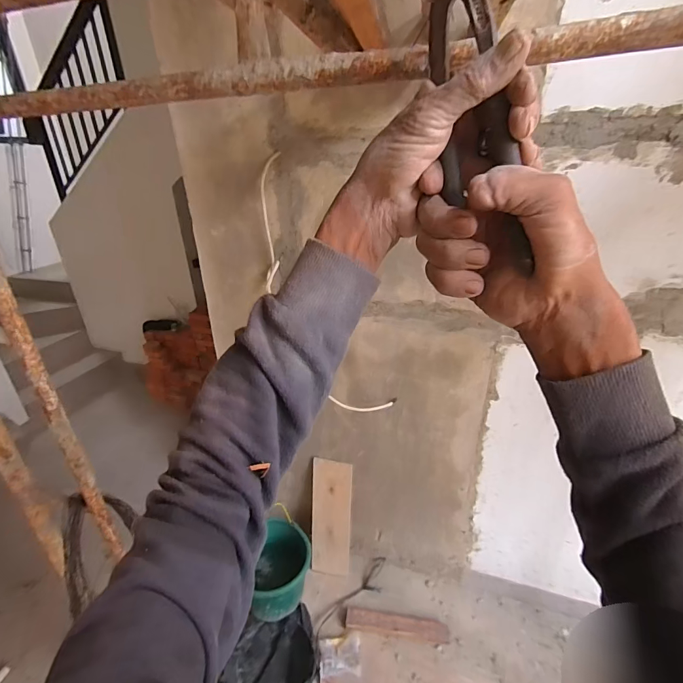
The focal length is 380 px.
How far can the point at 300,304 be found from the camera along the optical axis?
268 millimetres

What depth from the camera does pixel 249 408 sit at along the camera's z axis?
253mm

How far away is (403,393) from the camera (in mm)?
1164

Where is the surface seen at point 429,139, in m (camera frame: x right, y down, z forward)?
(0.054, -0.125, 0.235)

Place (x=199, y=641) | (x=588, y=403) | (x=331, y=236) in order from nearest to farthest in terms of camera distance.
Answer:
(x=199, y=641)
(x=588, y=403)
(x=331, y=236)

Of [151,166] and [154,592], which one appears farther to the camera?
[151,166]

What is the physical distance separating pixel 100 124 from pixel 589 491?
2799 mm

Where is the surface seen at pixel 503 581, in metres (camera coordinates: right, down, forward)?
(0.553, 0.821, 1.307)

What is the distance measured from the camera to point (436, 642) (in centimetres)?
124.4

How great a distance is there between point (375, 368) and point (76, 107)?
91.9 centimetres

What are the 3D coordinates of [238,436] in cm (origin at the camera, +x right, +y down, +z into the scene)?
(-6.8, 6.2, 24.9)

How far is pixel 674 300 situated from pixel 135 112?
251.6 cm

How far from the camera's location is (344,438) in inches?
51.89

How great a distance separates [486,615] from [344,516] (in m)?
0.579

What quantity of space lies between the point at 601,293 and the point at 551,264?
0.034 m

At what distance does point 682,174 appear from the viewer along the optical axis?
75.5cm

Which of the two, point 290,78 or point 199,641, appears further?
point 290,78

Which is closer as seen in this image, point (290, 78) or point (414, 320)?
point (290, 78)

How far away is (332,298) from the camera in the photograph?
27.0 centimetres

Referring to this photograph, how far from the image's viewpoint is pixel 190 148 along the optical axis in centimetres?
104.5

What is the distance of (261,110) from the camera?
94.8cm

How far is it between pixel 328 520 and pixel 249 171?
3.958 feet

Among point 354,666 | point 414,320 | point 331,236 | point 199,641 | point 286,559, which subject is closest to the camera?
point 199,641
